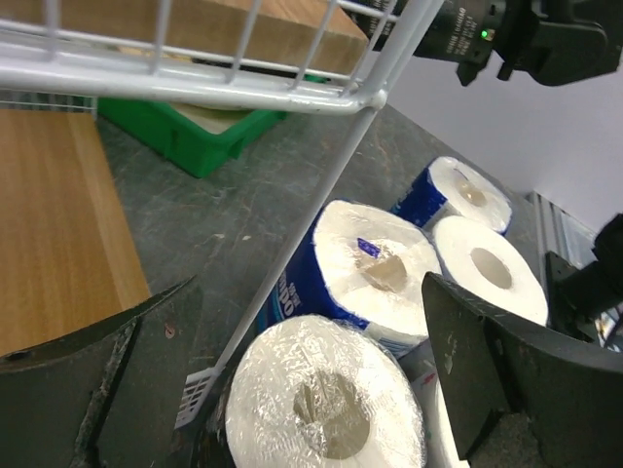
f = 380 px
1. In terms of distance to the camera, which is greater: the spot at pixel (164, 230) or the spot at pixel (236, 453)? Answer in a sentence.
When the spot at pixel (164, 230) and the spot at pixel (236, 453) are compared by camera distance, the farther is the spot at pixel (164, 230).
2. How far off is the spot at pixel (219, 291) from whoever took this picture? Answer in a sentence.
The spot at pixel (219, 291) is at a depth of 314 mm.
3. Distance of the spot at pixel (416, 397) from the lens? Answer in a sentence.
The image puts the spot at pixel (416, 397) at a depth of 208 mm.
